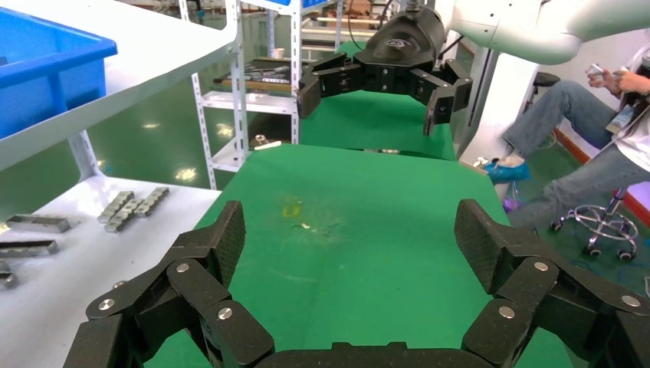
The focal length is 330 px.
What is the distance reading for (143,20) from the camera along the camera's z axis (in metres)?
0.584

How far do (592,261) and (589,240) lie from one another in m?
0.114

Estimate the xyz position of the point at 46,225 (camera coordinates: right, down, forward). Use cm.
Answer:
(-55.7, 7.4, 65.8)

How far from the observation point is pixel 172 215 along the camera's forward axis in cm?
73.8

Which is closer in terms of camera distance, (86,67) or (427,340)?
(86,67)

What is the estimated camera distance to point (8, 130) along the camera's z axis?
279mm

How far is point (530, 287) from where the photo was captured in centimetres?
9.5

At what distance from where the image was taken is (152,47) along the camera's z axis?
51.6 cm

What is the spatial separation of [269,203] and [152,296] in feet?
1.828

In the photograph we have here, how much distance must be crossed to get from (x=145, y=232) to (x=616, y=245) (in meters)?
2.349

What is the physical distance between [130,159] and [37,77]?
7.201 feet

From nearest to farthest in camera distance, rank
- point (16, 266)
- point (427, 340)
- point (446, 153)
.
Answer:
point (427, 340) → point (16, 266) → point (446, 153)

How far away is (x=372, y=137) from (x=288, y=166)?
71.6 centimetres

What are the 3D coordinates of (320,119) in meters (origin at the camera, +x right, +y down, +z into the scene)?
(-0.020, -0.276, 1.351)

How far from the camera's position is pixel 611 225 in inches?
74.69

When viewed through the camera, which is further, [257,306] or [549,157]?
[549,157]

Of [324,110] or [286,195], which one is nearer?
[286,195]

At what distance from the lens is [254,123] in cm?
260.4

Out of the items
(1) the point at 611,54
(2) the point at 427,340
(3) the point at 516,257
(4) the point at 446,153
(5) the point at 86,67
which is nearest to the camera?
(3) the point at 516,257

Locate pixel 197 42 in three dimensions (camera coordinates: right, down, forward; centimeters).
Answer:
(-21.8, -24.7, 56.2)

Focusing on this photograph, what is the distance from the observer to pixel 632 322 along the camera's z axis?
3.33 inches

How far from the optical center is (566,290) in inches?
4.01

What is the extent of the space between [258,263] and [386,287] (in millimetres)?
204
